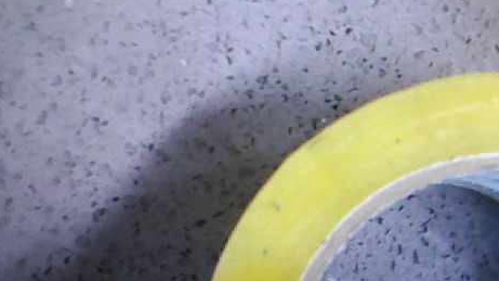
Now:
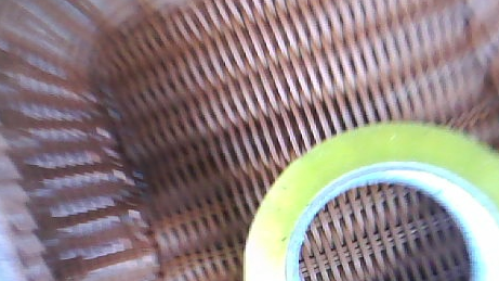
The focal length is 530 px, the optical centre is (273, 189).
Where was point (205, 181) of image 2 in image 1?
out of view
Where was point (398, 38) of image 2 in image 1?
out of view
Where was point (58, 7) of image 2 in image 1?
out of view
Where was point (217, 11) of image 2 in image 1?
out of view
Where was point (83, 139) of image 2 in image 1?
out of view
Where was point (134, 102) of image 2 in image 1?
out of view
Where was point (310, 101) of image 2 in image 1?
out of view
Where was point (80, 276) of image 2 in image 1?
out of view
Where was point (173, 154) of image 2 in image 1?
out of view
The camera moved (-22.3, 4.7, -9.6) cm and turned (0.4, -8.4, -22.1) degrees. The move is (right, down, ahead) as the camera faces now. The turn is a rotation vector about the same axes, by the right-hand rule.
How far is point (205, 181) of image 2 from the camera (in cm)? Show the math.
Match in image 1: out of view, so can't triangulate
Depth ≈ 25.5 cm
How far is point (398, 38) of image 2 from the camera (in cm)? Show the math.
Match in image 1: out of view, so can't triangulate
Depth ≈ 24.6 cm
